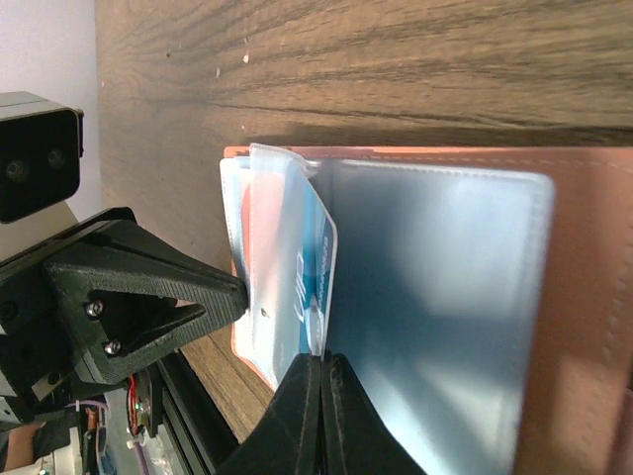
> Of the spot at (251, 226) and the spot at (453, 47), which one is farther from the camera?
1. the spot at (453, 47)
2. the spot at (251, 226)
2.
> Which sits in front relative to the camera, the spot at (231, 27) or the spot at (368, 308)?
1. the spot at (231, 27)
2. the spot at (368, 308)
2.
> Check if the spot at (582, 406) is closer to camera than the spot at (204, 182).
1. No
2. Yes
2.
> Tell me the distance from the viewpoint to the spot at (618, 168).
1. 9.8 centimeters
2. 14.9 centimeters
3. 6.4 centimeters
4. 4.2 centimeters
3.
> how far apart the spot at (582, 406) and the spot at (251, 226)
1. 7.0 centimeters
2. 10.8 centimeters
2.
